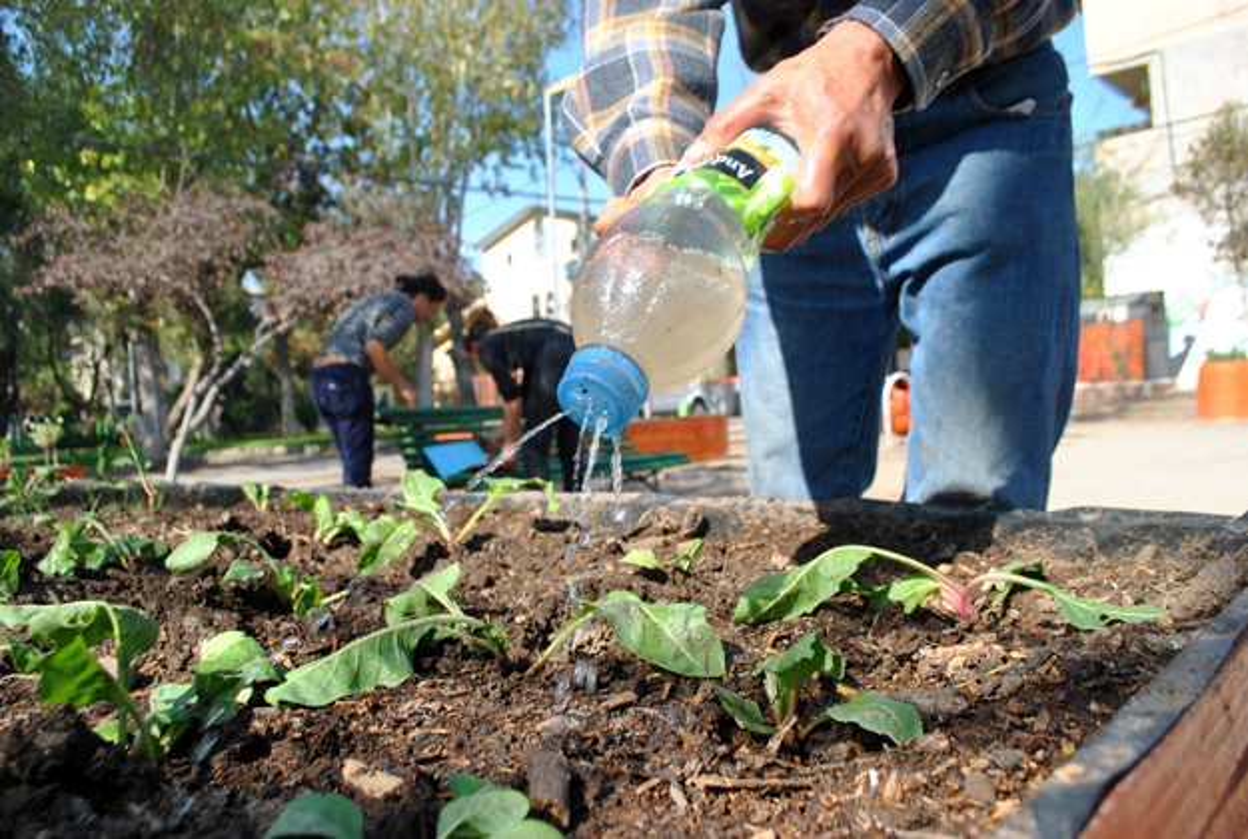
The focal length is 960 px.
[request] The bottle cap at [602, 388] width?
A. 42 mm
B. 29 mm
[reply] A. 42 mm
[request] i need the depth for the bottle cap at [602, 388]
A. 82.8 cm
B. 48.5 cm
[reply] B. 48.5 cm
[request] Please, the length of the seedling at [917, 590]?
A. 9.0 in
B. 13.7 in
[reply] A. 9.0 in
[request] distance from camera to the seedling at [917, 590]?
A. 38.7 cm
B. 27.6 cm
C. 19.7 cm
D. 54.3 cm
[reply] D. 54.3 cm
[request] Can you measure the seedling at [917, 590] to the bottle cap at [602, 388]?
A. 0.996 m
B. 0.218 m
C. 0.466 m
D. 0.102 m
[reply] B. 0.218 m
